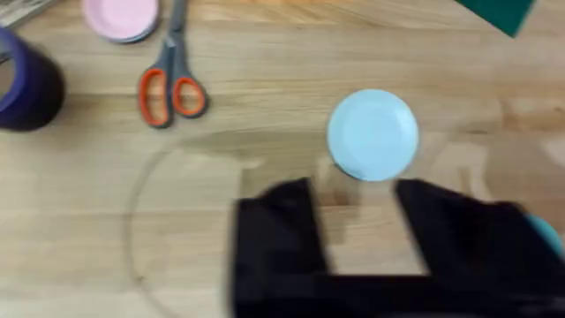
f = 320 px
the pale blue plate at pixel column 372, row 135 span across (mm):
117
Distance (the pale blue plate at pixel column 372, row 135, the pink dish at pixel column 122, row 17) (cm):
32.9
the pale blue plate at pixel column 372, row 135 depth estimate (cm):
40.3
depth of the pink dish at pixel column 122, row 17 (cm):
37.2
